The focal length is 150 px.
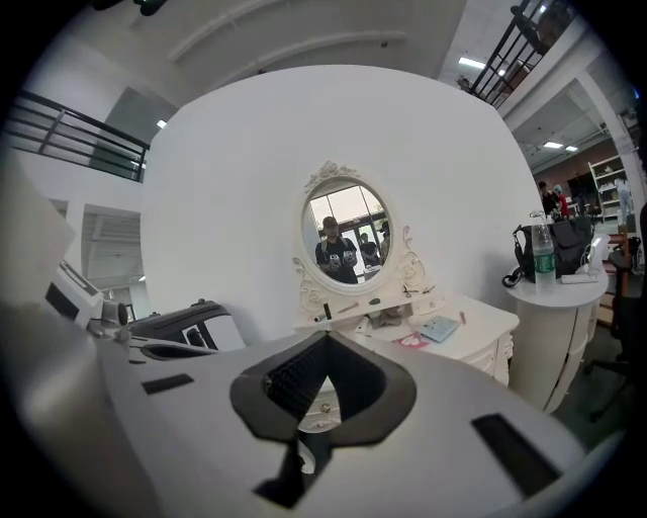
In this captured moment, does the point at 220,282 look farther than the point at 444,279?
Yes

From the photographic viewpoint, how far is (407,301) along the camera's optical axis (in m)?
0.590

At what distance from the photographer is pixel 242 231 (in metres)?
0.782

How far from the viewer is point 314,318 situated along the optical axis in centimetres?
65.6

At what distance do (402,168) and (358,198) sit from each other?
29.7cm

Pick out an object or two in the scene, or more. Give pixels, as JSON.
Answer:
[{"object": "drawer knob", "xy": [324, 408]}]

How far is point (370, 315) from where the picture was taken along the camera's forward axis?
70.8cm

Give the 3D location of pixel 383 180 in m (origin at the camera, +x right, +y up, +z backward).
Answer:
(0.286, 0.393, -0.707)

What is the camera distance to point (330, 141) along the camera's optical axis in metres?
0.734

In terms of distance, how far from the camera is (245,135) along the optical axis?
0.774m

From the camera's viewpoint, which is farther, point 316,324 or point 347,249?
point 347,249

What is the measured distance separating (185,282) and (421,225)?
4.873ft

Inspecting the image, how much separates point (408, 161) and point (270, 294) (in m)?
1.036

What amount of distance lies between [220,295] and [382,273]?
36.49 inches

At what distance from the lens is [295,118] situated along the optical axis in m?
0.752

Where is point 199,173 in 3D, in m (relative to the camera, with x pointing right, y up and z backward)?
(-0.882, 0.583, -0.797)

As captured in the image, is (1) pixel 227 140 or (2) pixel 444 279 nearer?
(2) pixel 444 279

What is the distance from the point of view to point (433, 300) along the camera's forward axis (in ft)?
1.879
